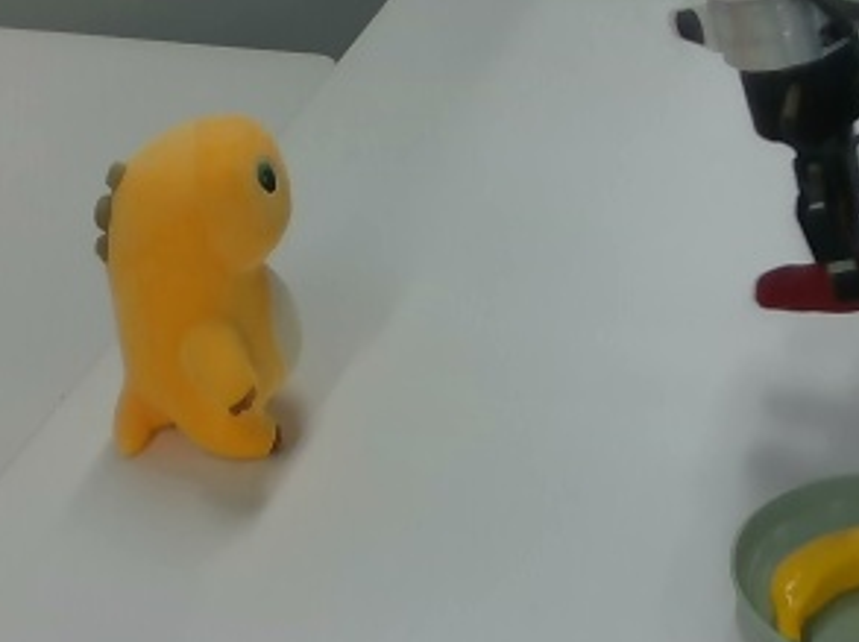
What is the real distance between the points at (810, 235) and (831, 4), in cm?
20.0
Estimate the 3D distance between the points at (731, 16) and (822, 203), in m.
0.130
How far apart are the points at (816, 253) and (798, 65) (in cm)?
12.3
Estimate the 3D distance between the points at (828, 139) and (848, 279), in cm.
10.8
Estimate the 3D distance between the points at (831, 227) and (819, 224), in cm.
0.8
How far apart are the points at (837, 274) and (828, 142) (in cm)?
10.1
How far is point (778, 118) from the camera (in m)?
1.113
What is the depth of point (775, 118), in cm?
111.4
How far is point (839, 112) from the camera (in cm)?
110.3
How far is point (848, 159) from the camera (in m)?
1.133
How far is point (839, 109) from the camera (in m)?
1.102
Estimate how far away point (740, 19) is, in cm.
107.4
